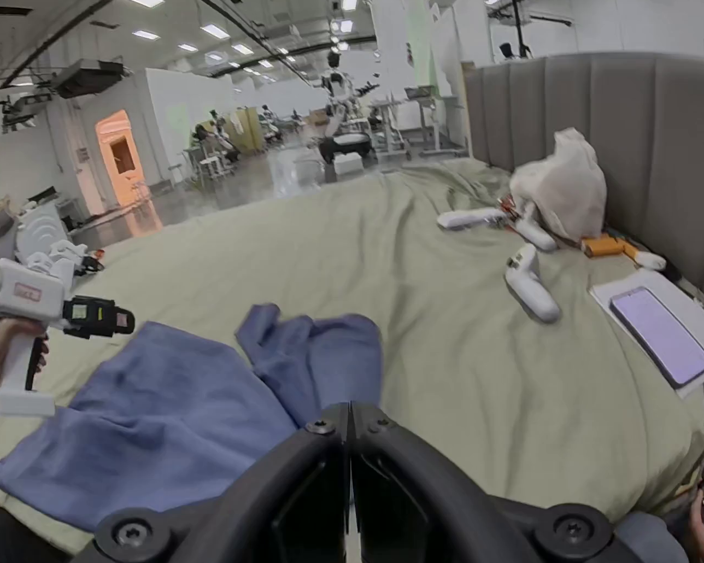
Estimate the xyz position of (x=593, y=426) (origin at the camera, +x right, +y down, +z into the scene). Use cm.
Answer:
(22.4, 13.7, 21.1)

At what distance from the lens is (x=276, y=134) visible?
6023mm

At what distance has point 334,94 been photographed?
356.9 centimetres

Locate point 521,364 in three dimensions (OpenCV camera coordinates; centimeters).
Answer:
(18.4, 9.2, 29.9)

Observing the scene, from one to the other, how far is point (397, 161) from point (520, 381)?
361.7 centimetres

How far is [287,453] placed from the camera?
0.072 metres

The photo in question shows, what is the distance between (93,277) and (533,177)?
128.5 cm

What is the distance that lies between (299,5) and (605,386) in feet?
26.088

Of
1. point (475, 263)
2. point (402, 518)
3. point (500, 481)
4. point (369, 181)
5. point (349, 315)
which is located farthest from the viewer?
point (369, 181)

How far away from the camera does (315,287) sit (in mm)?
516

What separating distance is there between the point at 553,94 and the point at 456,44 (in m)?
3.101

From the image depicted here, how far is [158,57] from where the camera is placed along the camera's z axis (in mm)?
4857

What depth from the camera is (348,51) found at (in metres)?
5.430

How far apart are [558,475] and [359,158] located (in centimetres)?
356.8

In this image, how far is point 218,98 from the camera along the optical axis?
5766 millimetres

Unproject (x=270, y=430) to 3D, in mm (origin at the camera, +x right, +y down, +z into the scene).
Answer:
(-80, 148, 279)

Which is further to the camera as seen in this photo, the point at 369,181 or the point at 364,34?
the point at 364,34

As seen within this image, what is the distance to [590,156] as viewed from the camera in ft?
1.297

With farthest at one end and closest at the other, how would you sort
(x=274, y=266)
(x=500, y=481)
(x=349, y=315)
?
1. (x=274, y=266)
2. (x=349, y=315)
3. (x=500, y=481)

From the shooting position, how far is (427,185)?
861 mm

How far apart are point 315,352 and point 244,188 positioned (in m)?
4.122

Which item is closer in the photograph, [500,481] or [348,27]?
[500,481]

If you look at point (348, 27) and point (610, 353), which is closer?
point (610, 353)
